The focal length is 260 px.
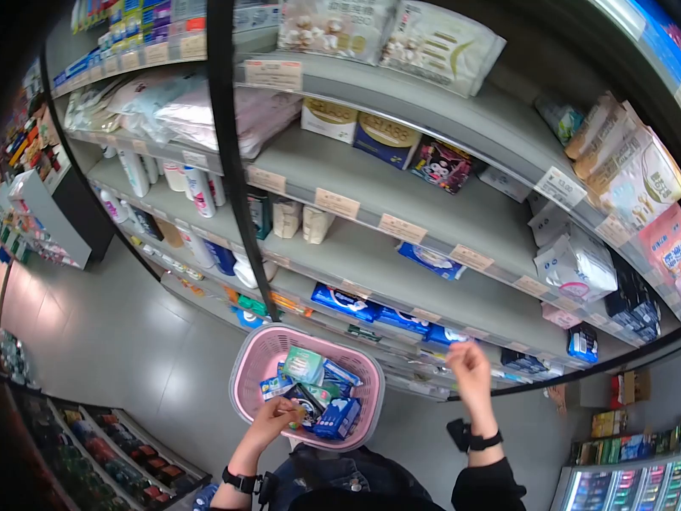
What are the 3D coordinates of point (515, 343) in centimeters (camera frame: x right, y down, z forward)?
(36.7, 18.6, 44.2)

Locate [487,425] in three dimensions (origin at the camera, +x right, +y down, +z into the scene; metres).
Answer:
(0.229, 0.275, 0.305)

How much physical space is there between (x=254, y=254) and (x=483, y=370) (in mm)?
446

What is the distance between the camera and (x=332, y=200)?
315mm

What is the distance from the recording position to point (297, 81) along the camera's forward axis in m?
0.197

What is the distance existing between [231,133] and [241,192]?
0.099 meters

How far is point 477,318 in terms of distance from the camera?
1.486ft

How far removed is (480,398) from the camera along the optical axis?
322mm

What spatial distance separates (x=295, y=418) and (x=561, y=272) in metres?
0.507

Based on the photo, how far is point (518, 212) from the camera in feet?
1.219

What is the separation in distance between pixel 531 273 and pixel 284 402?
50.8 cm

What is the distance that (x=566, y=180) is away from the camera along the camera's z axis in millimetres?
163

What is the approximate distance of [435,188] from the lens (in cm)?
37.4

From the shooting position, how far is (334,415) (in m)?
0.645

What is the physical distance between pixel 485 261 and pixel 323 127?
0.310 metres

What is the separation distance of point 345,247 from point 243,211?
22.3cm

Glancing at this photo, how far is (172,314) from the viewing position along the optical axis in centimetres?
128.6

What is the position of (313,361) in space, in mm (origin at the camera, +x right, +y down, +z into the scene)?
(-92, 328, 767)
